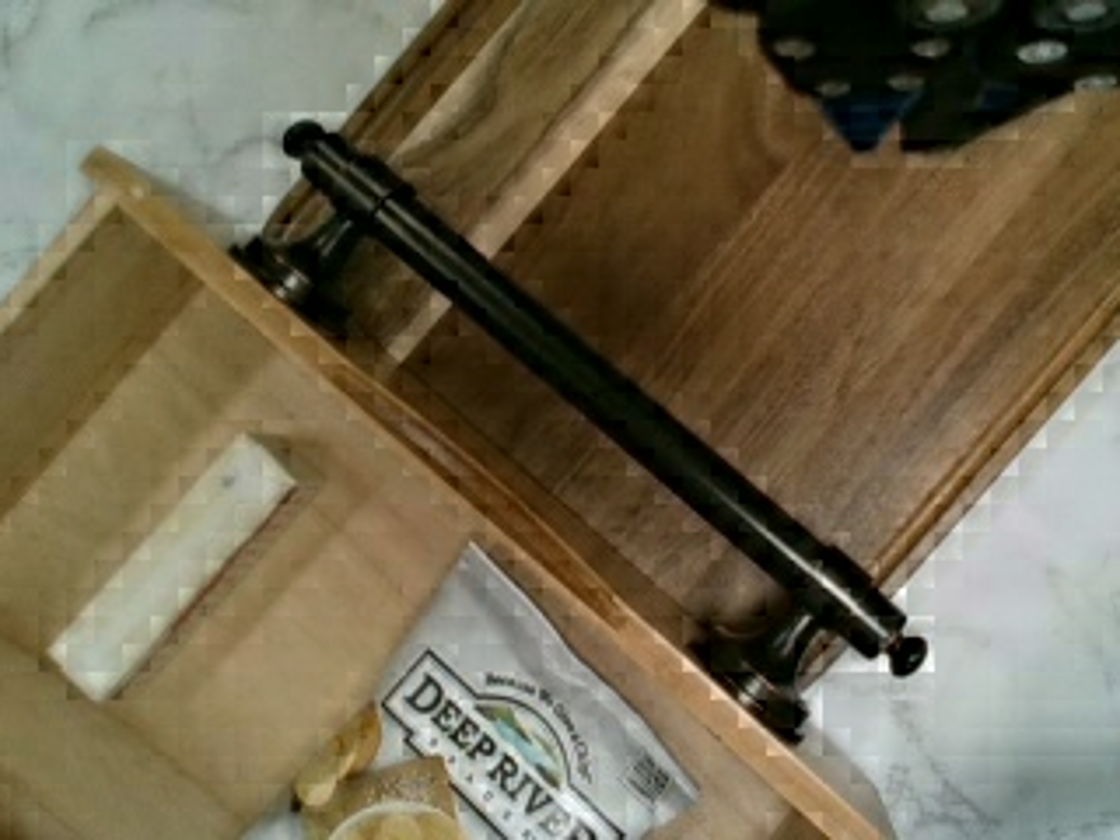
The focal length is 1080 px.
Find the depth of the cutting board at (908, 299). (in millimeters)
444 mm

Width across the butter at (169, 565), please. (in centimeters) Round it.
3 cm

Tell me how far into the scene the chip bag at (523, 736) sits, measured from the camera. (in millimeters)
410 mm

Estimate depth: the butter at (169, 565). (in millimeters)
424 mm

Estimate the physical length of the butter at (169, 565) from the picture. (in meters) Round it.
0.12 m

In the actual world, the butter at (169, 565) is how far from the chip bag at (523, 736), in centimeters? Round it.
15 cm

